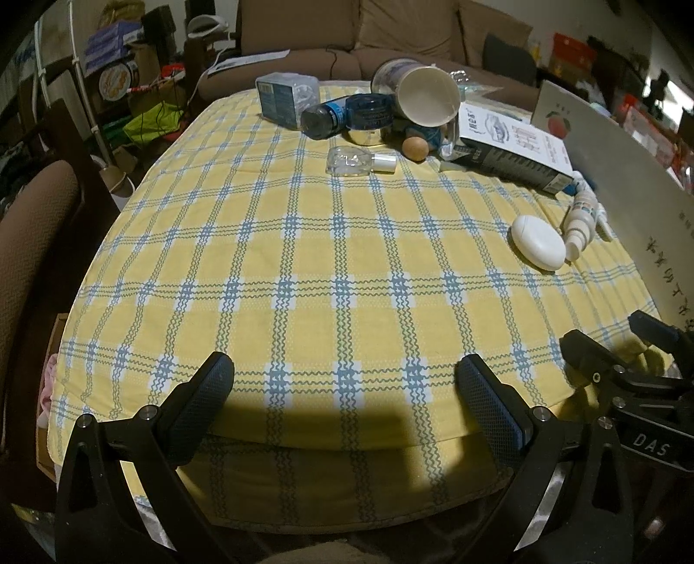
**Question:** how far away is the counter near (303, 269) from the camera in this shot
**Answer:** I'd estimate 14.0 cm.

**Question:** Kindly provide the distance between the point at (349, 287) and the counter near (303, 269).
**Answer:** Approximately 2.6 cm.

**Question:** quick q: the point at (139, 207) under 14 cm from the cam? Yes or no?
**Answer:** no

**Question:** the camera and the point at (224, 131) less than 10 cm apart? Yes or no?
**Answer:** no

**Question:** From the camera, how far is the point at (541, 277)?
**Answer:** 13.9 cm from the camera.

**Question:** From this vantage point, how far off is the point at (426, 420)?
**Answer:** Somewhere near 9.4 cm.

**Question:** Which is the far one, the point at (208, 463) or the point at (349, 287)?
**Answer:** I think the point at (349, 287).

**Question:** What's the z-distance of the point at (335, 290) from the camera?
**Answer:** Approximately 13.2 cm.

